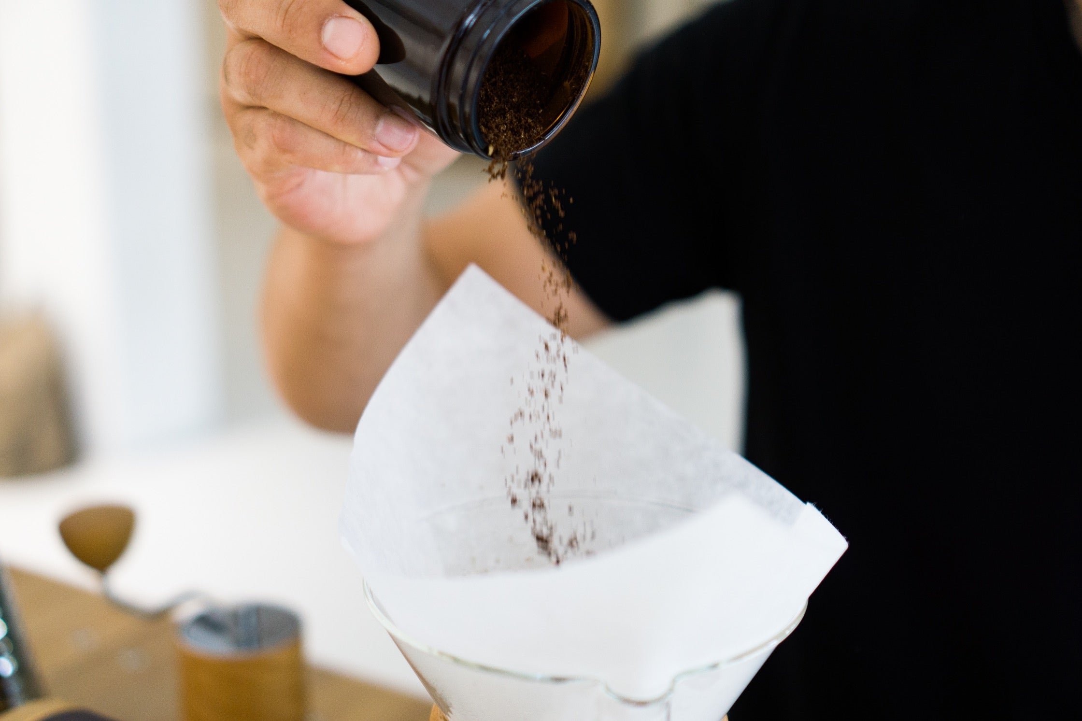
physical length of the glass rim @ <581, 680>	11.2 cm.
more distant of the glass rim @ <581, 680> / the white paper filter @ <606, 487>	The white paper filter.
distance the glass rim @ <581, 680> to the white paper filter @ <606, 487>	10.8 cm.
